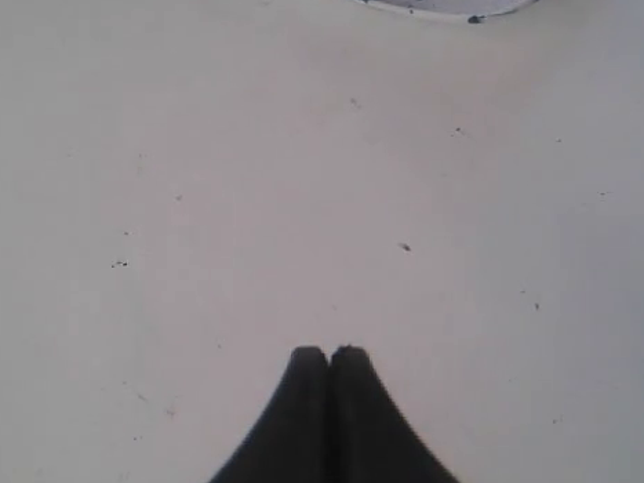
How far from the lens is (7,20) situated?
0.414m

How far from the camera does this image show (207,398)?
307mm

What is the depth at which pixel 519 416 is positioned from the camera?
0.262m

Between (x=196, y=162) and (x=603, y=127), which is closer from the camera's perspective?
(x=603, y=127)

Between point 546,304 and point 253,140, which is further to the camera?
point 253,140

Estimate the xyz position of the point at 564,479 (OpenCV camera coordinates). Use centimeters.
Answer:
(8.8, 8.6, 25.1)

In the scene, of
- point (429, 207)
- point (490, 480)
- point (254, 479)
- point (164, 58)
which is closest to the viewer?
point (254, 479)

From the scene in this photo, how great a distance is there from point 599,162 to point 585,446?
11.1cm

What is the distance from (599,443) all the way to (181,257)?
0.198 metres

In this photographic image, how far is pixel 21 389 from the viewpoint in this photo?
0.342 meters

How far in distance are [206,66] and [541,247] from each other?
0.195 m

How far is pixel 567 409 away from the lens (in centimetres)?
25.7

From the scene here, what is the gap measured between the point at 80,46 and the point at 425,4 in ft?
0.673

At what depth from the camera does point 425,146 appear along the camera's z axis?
304 millimetres

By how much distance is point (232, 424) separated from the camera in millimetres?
300

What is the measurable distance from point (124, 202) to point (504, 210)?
19.0 cm

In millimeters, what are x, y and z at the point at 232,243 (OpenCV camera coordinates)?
(-43, 1, 324)

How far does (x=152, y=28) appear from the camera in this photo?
1.231 feet

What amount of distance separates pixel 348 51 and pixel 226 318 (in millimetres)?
141

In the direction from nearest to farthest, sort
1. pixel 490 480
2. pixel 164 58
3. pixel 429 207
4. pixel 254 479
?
pixel 254 479
pixel 490 480
pixel 429 207
pixel 164 58

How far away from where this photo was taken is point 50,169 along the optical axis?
0.373 m

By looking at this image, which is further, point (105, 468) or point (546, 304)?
point (105, 468)

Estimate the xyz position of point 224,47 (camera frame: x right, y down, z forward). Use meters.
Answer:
(-0.052, -0.102, 0.355)
